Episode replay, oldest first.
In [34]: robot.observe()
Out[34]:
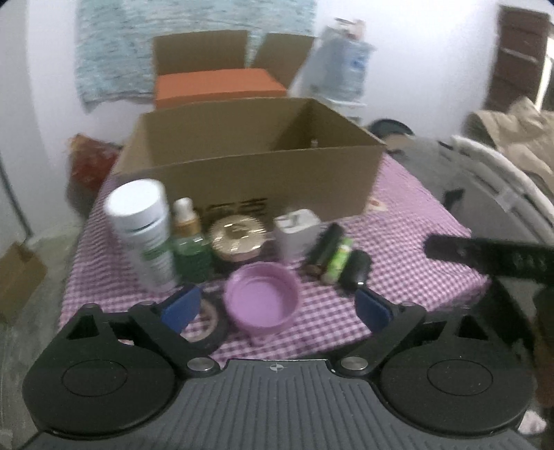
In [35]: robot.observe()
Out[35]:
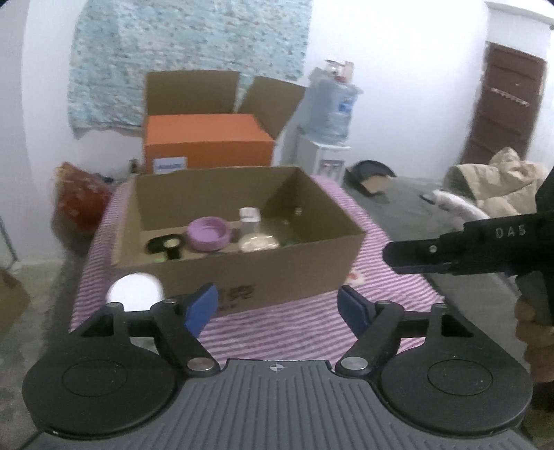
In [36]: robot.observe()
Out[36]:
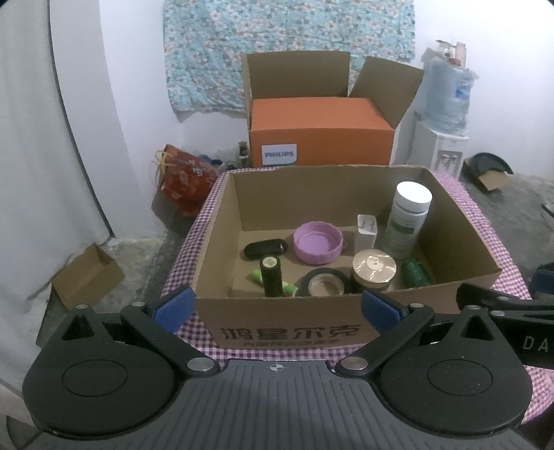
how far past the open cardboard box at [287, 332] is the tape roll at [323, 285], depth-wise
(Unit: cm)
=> The tape roll at [323, 285] is 9.3 centimeters farther back.
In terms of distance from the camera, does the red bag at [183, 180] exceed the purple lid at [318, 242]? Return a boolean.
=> True
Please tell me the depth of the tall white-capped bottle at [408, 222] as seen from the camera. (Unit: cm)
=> 32.5 centimeters.
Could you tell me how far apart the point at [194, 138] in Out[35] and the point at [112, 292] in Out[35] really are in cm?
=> Looks like 63.9 centimeters.
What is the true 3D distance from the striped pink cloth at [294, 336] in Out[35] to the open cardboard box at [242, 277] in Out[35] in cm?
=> Close to 10.7 centimeters.
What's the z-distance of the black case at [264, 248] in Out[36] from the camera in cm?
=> Roughly 38.2 centimeters.
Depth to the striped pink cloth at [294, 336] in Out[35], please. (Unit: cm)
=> The depth is 31.4 centimeters.
